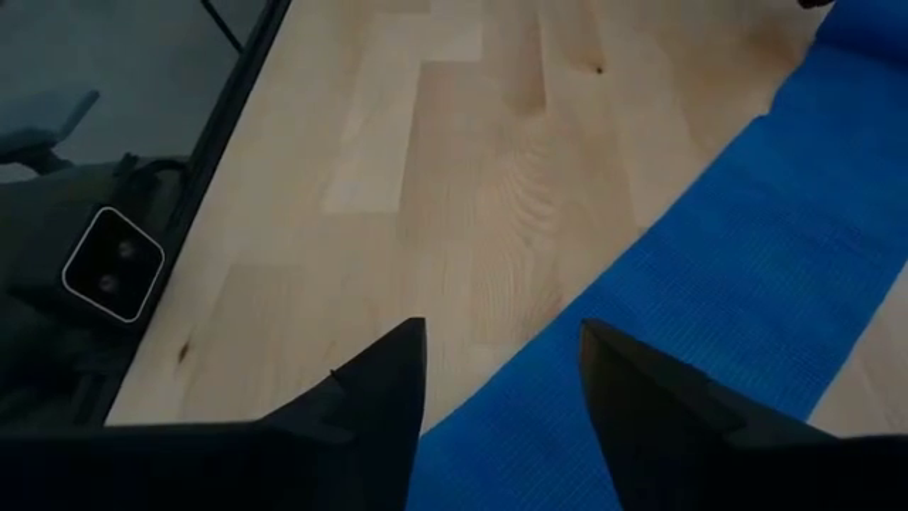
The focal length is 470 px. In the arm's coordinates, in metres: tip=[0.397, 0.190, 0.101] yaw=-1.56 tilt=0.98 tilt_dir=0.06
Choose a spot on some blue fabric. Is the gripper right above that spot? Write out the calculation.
Blue fabric: pixel (748, 284)
Going straight down, the gripper lands at: (499, 441)
Offset right in the image ≈ 0.123 m
Offset up in the image ≈ 0.070 m
Image right, in the arm's axes = (cos(yaw), sin(yaw)) = (cos(-1.56), sin(-1.56)) = (0.011, -1.000)
Image up, in the arm's axes = (-sin(yaw), cos(yaw)) = (1.000, 0.011)
Move = offset right × image right + offset up × image up = 0.123 × (0.011, -1.000) + 0.070 × (1.000, 0.011) = (0.071, -0.122) m
Goal = tip + move = (0.397, 0.190) + (0.071, -0.122) = (0.468, 0.068) m
Distance to move = √(0.071² + (-0.122)²) = 0.141 m
Lined up (within 0.02 m)? 0.141 ≥ 0.02, so no
